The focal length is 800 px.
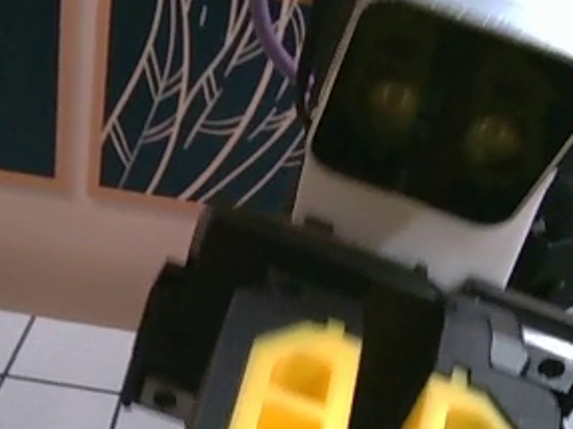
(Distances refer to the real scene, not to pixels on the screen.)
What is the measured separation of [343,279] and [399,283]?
0.01 meters

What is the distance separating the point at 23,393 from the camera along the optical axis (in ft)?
2.07

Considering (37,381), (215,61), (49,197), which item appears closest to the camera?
(37,381)

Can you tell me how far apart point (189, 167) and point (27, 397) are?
25.6cm

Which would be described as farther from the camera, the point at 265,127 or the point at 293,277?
the point at 265,127

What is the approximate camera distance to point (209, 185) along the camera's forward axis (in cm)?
75.2

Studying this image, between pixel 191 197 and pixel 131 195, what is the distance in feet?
0.19

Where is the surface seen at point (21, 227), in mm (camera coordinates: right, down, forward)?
(-259, 13, 765)

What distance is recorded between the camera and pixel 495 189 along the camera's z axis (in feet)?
0.51

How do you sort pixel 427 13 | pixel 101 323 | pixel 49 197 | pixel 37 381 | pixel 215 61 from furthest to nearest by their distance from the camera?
pixel 101 323, pixel 49 197, pixel 215 61, pixel 37 381, pixel 427 13

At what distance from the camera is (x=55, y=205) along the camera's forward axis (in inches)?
29.79

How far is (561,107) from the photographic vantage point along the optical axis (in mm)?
138

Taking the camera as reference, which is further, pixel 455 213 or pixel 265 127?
pixel 265 127

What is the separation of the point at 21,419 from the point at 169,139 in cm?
28.3

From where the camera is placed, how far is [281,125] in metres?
0.73

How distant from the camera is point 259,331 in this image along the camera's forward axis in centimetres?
14.2

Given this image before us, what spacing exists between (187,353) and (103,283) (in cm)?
62.8

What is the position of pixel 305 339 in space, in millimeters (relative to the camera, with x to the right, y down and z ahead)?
(3, 23, 143)

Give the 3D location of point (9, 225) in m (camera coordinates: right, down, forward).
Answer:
(-0.271, 0.011, 0.764)

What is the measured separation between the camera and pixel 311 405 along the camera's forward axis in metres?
0.13

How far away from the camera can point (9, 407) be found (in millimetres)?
612

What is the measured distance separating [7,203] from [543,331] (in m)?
0.67

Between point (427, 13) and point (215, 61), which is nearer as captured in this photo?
point (427, 13)
